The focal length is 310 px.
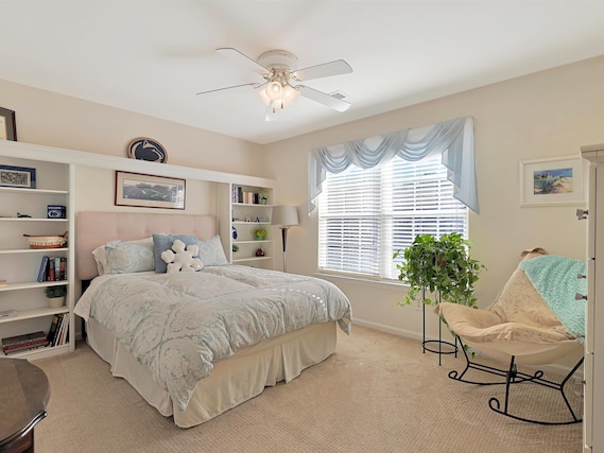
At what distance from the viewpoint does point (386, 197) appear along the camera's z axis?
12.4 feet

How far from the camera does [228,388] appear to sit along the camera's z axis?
6.85 ft

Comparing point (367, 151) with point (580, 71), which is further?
point (367, 151)

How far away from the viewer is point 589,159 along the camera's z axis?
131cm

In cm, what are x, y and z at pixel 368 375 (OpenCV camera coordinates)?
(55, 124, 263)

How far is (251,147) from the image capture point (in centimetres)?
502

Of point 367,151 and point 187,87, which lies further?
point 367,151

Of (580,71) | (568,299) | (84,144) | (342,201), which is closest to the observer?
(568,299)

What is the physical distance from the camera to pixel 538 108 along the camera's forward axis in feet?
9.15

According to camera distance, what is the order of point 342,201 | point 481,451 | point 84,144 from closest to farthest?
point 481,451 → point 84,144 → point 342,201

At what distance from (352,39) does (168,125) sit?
273 centimetres

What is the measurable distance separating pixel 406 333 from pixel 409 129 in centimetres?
226

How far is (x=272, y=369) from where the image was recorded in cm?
240

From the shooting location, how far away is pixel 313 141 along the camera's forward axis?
175 inches

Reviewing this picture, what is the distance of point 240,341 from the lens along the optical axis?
6.64 feet

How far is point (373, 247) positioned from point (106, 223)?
3.09 m

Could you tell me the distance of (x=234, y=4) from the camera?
189 centimetres

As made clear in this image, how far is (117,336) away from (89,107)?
2.55 m

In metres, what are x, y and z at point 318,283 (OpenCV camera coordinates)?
(0.15, 0.52, 2.86)

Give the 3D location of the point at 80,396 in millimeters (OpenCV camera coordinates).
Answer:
(-1604, 1226, 2195)

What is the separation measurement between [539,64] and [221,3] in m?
2.57

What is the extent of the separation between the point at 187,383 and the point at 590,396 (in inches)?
74.1

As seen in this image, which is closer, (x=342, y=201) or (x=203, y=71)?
(x=203, y=71)
